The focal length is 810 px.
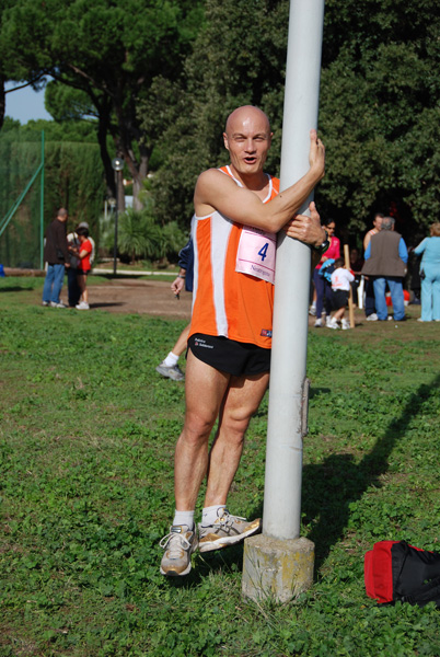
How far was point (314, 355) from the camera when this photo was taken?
10.6m

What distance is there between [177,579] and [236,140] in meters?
2.06

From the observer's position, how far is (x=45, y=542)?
4.17 metres

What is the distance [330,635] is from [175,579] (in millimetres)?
852

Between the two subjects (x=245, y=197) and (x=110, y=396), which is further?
(x=110, y=396)

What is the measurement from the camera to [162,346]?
1085 cm

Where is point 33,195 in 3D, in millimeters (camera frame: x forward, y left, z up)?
(24156, 5570, 3969)

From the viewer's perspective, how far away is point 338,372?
9.45m

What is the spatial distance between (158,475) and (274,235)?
2220 millimetres

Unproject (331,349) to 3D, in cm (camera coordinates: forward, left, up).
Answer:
(1108, -152, -29)

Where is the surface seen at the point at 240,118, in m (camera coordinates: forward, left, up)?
(3.71, -0.09, 0.96)

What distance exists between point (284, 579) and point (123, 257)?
32224 mm

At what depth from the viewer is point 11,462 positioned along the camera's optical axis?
17.6ft

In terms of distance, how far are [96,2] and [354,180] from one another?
1851 cm

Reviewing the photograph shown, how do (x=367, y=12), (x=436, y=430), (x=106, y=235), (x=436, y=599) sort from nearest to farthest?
1. (x=436, y=599)
2. (x=436, y=430)
3. (x=367, y=12)
4. (x=106, y=235)

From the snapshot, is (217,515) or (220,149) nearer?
(217,515)

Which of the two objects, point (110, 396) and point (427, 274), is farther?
point (427, 274)

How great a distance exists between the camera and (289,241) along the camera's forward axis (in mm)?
3562

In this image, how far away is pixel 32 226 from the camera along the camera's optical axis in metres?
24.0

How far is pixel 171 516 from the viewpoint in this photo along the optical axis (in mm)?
4562

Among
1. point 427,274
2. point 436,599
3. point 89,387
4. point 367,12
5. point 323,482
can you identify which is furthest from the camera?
point 367,12

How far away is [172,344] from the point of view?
11.0 meters

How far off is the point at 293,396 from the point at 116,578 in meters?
1.20
